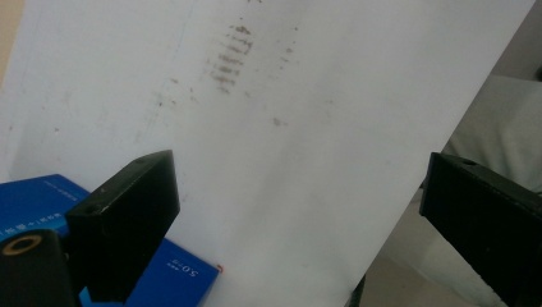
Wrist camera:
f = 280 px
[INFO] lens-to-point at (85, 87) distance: 33 centimetres
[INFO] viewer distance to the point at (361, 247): 30 centimetres
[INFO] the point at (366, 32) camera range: 28 centimetres
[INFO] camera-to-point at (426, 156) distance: 28 centimetres
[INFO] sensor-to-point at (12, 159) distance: 37 centimetres
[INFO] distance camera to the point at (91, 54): 33 centimetres
